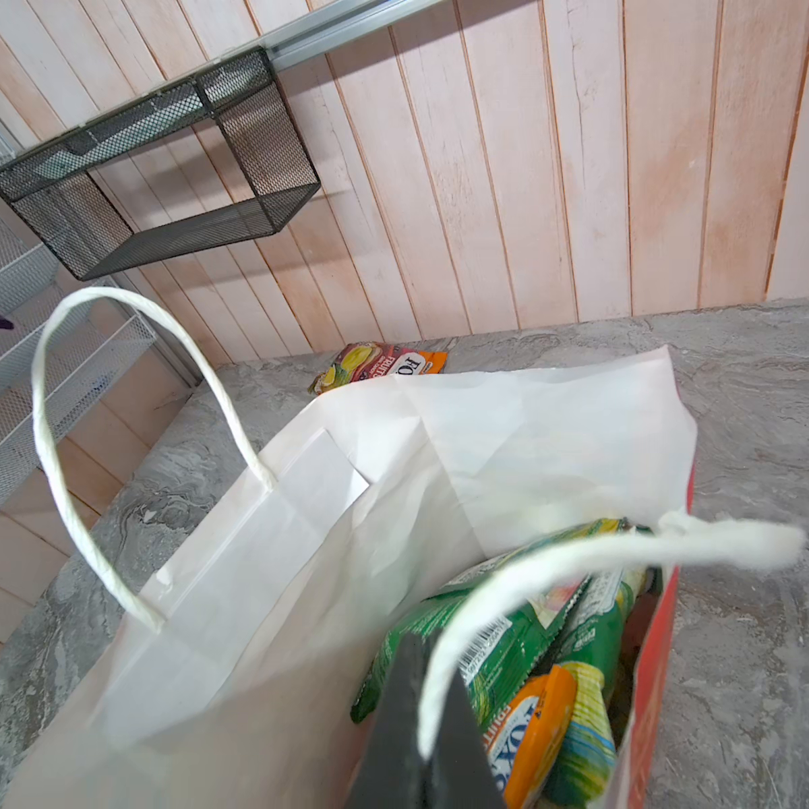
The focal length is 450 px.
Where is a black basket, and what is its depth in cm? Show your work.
Position in the image: (275, 178)
Edge pixels: (44, 242), (293, 123)
Apparent size = √((293 - 44)² + (242 - 123)²) = 276 px
Actual size ≈ 33.8 cm
Depth = focal length · actual size / apparent size = 450 · 33.8 / 276 = 55.1 cm
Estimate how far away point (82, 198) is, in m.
0.60
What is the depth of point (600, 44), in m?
0.41
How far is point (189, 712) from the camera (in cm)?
18.0
